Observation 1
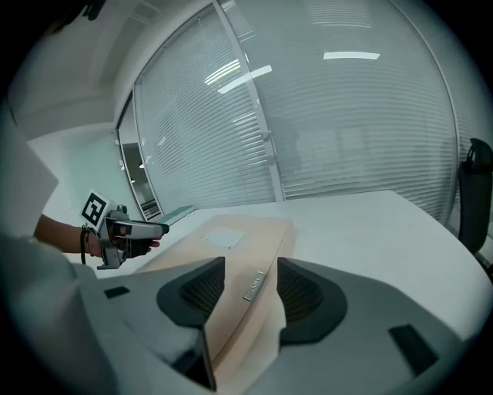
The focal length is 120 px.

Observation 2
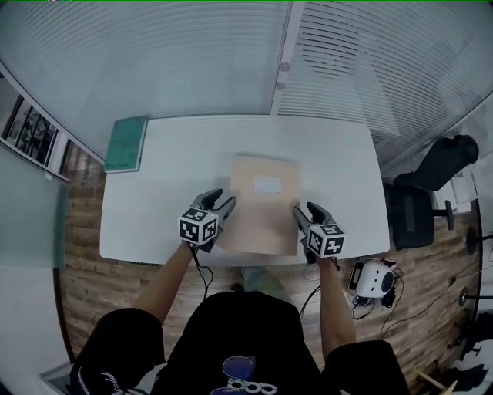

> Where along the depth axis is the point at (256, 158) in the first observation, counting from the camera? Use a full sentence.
By my estimate, the point at (256, 158) in the first observation is 49.5 cm from the camera.
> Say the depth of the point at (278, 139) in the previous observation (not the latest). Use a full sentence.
The estimated depth of the point at (278, 139) in the previous observation (not the latest) from the camera is 42.3 cm.
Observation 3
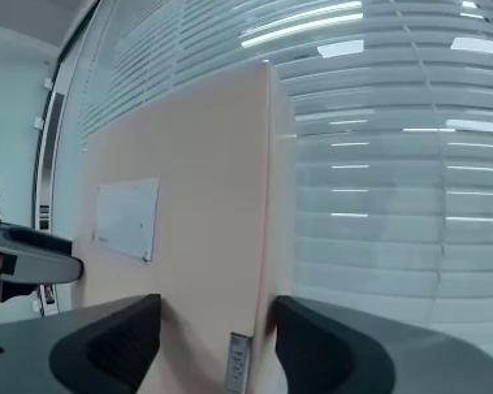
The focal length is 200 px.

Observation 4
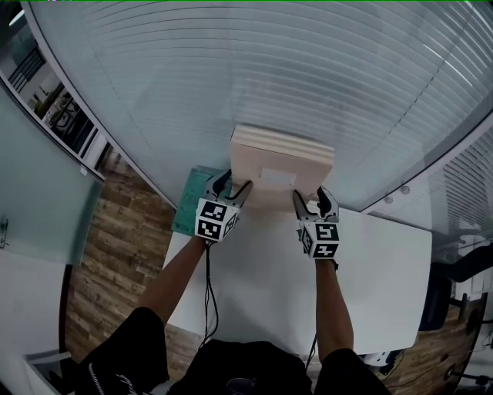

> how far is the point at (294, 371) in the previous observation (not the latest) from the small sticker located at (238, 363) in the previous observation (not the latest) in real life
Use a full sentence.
The estimated distance from the point at (294, 371) in the previous observation (not the latest) to the small sticker located at (238, 363) in the previous observation (not the latest) is 2.5 cm.
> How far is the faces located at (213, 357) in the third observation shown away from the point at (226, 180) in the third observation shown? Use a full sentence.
A straight line from the faces located at (213, 357) in the third observation shown to the point at (226, 180) in the third observation shown would be 8.7 cm long.
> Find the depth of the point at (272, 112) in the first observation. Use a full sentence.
The camera's distance to the point at (272, 112) in the first observation comes out to 39.2 cm.
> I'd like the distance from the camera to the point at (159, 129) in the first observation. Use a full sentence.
The depth of the point at (159, 129) in the first observation is 66.7 cm.
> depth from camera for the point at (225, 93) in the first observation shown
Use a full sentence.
The point at (225, 93) in the first observation shown lies at roughly 43.1 cm from the camera.
